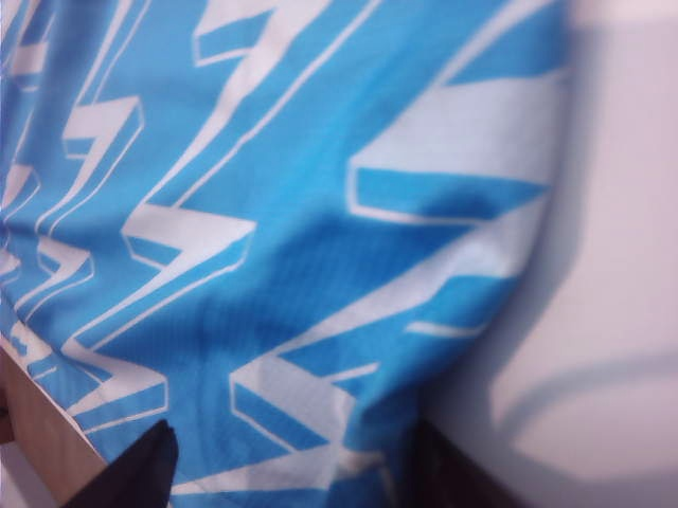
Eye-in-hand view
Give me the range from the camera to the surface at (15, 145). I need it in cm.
roughly 24.7 centimetres
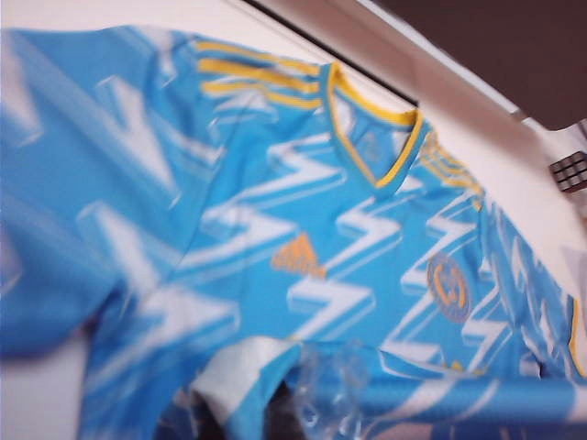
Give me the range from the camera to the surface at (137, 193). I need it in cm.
roughly 27.6 centimetres
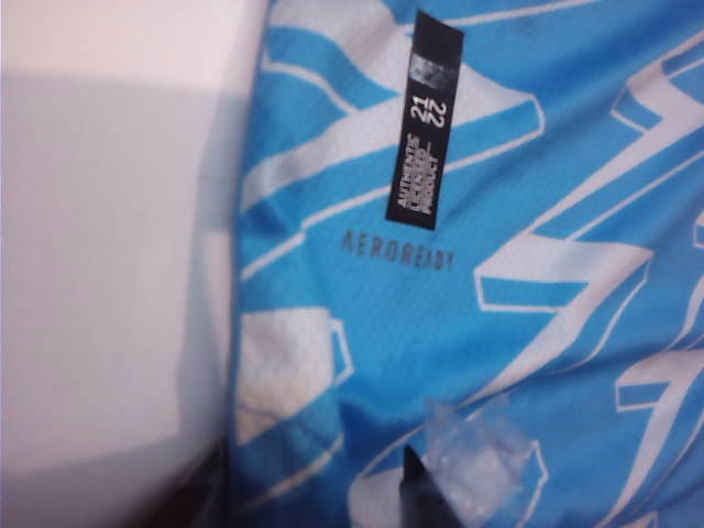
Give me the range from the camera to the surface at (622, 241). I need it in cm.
roughly 15.0 centimetres
